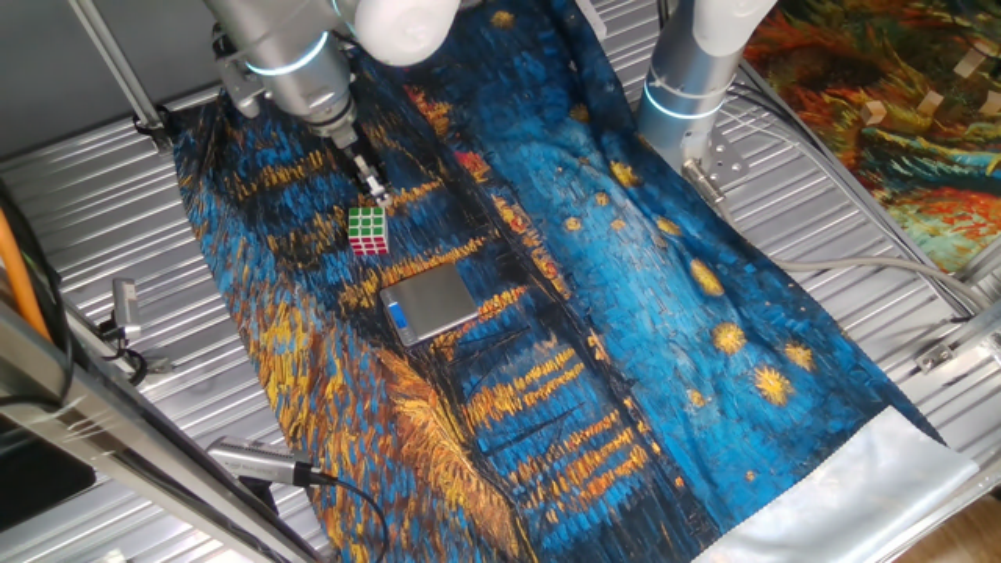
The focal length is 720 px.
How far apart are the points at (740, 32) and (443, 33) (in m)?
0.448
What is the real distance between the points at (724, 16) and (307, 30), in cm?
51.3
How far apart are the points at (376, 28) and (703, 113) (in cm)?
58.9
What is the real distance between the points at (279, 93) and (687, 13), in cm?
52.8
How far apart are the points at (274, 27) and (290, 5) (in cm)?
3.0
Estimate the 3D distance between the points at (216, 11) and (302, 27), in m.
0.085
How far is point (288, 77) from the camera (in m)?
0.787
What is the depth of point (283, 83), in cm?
79.9
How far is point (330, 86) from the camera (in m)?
0.824
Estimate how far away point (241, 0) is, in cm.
69.6
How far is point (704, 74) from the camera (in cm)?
100.8
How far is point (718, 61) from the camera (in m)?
0.990
